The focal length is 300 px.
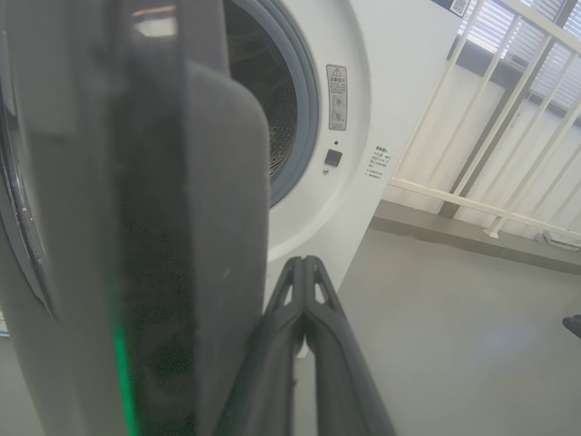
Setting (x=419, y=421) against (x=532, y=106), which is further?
(x=532, y=106)

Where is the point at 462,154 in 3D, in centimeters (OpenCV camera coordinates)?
(81.7, -30.2, 136.4)

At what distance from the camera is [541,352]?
2.951 ft

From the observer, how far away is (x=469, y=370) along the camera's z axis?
757 millimetres

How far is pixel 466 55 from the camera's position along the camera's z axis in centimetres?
114.4

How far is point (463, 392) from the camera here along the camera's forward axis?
689 mm

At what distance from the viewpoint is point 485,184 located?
1421 millimetres

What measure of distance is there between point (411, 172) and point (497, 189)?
18.17 inches

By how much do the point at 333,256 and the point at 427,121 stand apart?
104.5 centimetres

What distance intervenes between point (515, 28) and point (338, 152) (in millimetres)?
1180

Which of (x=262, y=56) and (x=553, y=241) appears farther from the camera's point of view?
(x=553, y=241)

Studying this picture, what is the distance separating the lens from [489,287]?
116.2cm

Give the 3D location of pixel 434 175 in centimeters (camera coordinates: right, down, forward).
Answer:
(69.1, -20.3, 139.1)

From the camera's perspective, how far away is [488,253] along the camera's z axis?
1434 millimetres

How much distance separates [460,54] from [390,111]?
1.072m

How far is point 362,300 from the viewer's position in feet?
2.898

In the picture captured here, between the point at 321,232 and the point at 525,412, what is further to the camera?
the point at 525,412

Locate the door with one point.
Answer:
(190, 212)
